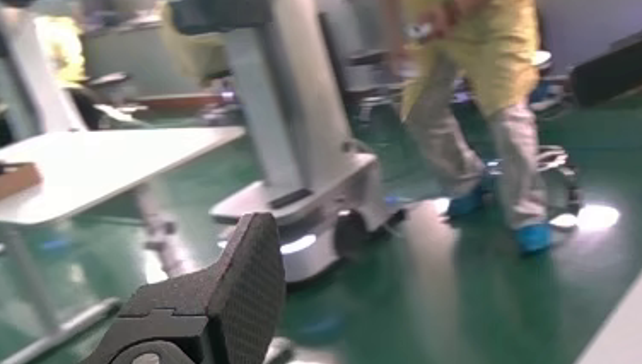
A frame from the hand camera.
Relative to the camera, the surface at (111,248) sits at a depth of 335cm.
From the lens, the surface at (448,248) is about 251cm away.
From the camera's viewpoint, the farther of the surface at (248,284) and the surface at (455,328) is the surface at (455,328).
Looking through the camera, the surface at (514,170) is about 224cm away.
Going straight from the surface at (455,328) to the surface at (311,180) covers 72cm.
